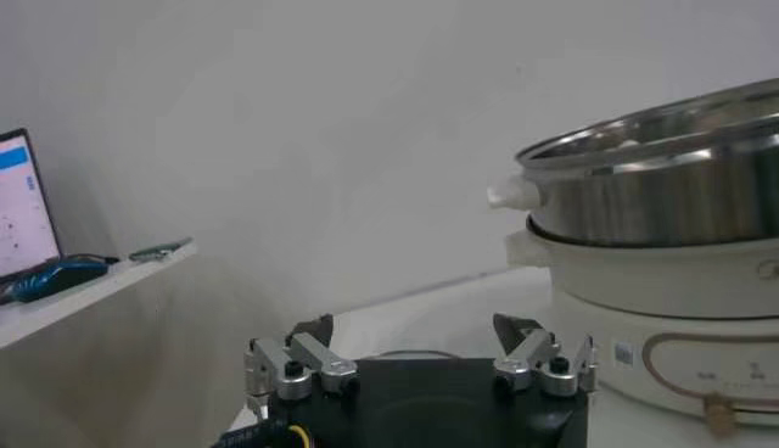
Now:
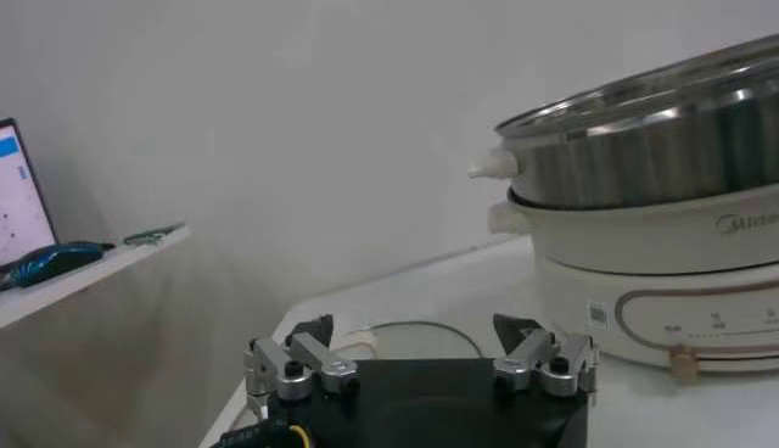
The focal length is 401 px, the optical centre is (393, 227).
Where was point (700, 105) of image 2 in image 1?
[735, 147]
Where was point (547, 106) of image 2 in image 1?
[567, 134]
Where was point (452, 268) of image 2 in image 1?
[461, 293]
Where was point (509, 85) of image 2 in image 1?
[524, 111]
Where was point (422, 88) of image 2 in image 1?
[436, 110]
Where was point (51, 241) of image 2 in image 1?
[55, 253]
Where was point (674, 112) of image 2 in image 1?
[708, 154]
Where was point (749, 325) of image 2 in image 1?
out of view
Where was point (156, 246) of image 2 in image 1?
[162, 263]
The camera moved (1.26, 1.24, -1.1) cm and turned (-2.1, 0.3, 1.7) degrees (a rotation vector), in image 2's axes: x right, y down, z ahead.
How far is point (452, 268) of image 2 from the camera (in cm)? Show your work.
Match in image 1: (461, 293)
Lens distortion: small
With the camera's turn undone = (461, 293) rotated by (2.1, -0.3, -1.7) degrees = (460, 276)
Parallax in x = 460 - 452 = 8 px, too small to triangulate
Depth by eye: about 69.1 cm
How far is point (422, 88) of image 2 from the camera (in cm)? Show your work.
Match in image 1: (436, 110)
Lens distortion: small
With the camera's turn undone = (436, 110) rotated by (2.1, -0.3, -1.7) degrees = (431, 93)
Parallax in x = 431 - 422 = 9 px, too small to triangulate
Depth by eye: about 67.0 cm
